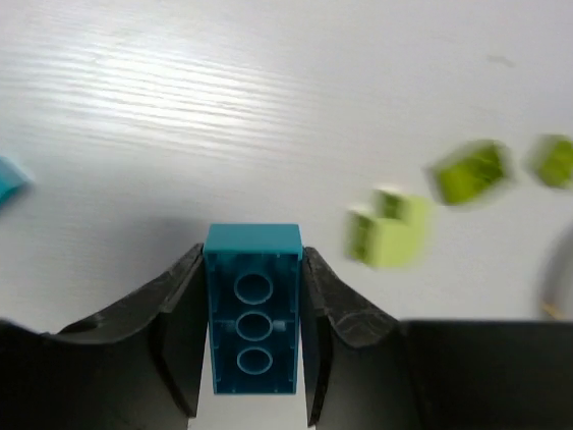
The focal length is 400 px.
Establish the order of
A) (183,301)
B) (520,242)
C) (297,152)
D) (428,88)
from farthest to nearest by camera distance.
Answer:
(520,242) > (428,88) > (297,152) > (183,301)

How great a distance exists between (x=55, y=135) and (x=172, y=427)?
0.594 ft

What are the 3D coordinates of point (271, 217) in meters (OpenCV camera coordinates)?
(-0.010, 0.002, 0.258)

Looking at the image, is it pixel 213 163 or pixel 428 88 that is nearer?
pixel 213 163

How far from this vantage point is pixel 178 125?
22.9 centimetres

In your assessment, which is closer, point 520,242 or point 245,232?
point 245,232

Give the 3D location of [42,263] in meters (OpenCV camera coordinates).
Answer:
(-0.138, 0.027, 0.218)

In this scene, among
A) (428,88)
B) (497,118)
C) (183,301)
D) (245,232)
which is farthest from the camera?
(497,118)

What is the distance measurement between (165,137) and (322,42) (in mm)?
113

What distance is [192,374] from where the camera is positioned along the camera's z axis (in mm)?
110

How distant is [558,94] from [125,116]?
1.048 ft

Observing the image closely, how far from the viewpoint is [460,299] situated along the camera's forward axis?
321mm

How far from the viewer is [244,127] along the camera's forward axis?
0.242 m

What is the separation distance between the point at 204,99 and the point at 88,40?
68mm

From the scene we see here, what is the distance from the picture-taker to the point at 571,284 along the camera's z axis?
0.359m

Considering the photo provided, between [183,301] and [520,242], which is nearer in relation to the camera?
[183,301]

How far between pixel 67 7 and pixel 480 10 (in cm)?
26.5

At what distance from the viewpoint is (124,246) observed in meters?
0.231

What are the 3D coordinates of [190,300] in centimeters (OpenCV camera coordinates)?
(-2.5, 2.3, 10.5)

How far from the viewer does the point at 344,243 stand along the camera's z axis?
278 mm

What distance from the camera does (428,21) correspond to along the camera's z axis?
0.269m

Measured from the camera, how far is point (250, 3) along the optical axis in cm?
23.0

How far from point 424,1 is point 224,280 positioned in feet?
0.785
